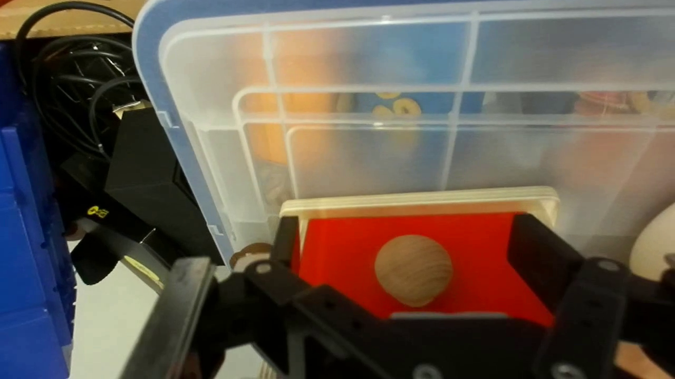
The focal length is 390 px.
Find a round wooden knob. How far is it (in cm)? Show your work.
Location: (413, 271)
Edges: (387, 242), (439, 294)
Apparent span = sqrt((439 - 387)^2 + (294 - 242)^2) = 74 px
True span ≈ 3.6 cm
Depth = focal length * true span / apparent span = 390 * 3.6 / 74 = 19.0 cm
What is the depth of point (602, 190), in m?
0.203
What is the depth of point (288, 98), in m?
0.184
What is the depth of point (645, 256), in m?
0.197
